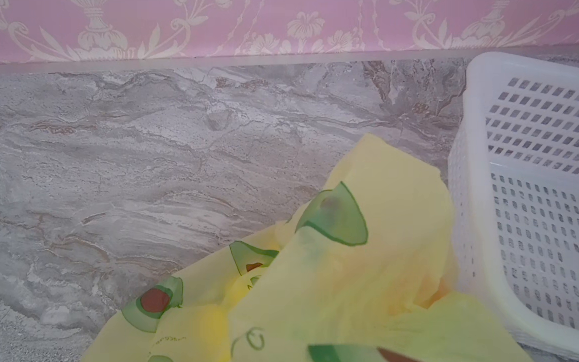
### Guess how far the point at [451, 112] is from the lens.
0.493 meters

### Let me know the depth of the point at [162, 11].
0.433 meters

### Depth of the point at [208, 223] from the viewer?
0.335 meters

